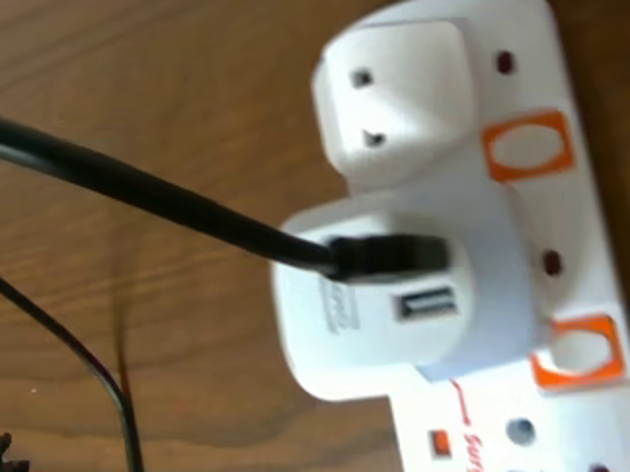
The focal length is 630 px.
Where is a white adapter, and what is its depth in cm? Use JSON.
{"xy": [492, 344], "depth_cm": 13.9}
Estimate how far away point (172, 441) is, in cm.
26.1
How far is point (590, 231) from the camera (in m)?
0.161
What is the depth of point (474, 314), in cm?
13.7
